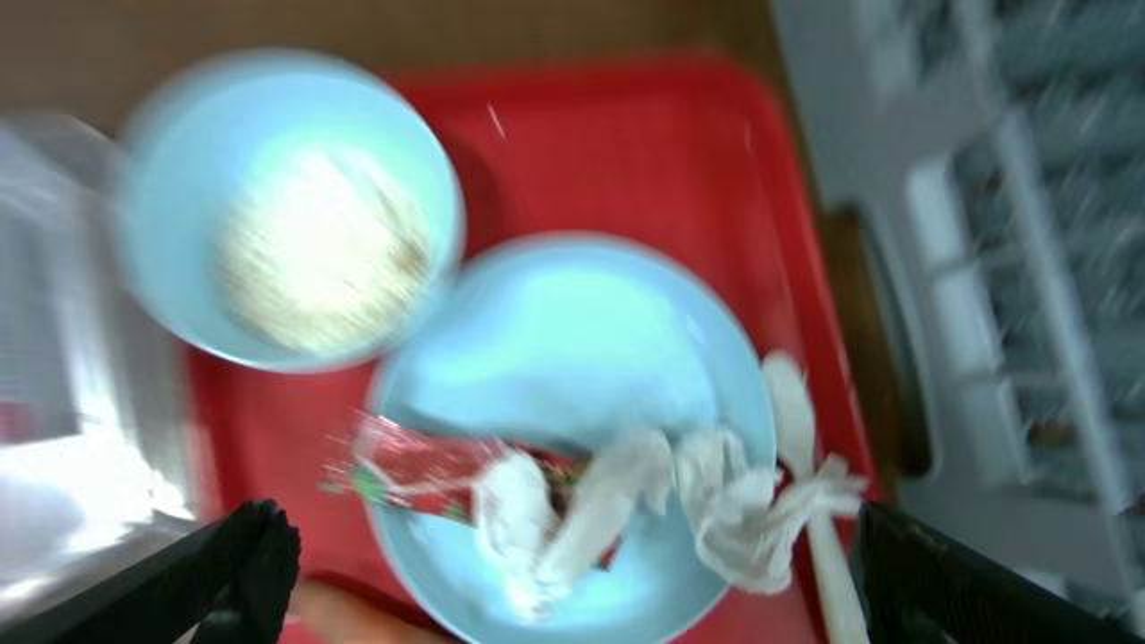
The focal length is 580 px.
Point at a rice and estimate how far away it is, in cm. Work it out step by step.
Pixel: (324, 244)
Edges: (241, 318), (404, 195)
Apparent span = √((404 − 241)² + (318 − 195)²) = 204 px
Physical span ≈ 8.5 cm
Distance from the camera = focal length × physical span / apparent span = 580 × 8.5 / 204 = 24.2 cm
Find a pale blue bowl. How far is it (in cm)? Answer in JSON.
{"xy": [263, 104], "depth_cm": 23.0}
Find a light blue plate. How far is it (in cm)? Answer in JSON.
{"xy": [578, 346], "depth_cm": 27.9}
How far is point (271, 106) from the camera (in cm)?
23.2
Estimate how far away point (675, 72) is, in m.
0.305
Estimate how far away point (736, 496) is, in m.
0.273
